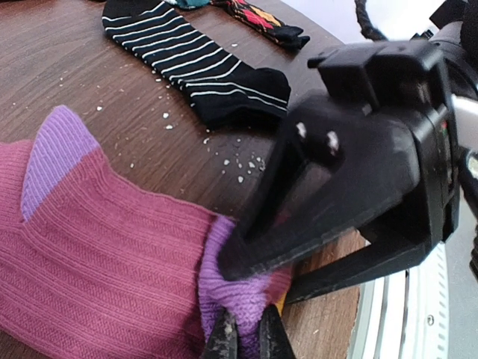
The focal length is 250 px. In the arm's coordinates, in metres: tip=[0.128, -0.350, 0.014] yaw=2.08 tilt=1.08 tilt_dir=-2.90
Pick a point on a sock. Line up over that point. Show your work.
Sock: pixel (228, 93)
Spot straight below the gripper: (248, 315)
Gap right in the picture ≈ -0.015 m
Gap up in the picture ≈ 0.140 m
Picture right, in the arm's axes = (cos(yaw), sin(yaw)) = (cos(2.08), sin(2.08)) = (-0.487, 0.873)
Picture up, in the arm's axes = (-sin(yaw), cos(yaw)) = (-0.873, -0.487)
Move = gap right * picture right + gap up * picture up = -0.015 * (-0.487, 0.873) + 0.140 * (-0.873, -0.487) = (-0.115, -0.081) m
New position = tip + move = (0.128, -0.350) + (-0.115, -0.081) = (0.013, -0.431) m
Length of the move = sqrt((-0.115)^2 + (-0.081)^2) = 0.141 m
Lined up already (within 0.02 m)? 0.141 >= 0.02, so no
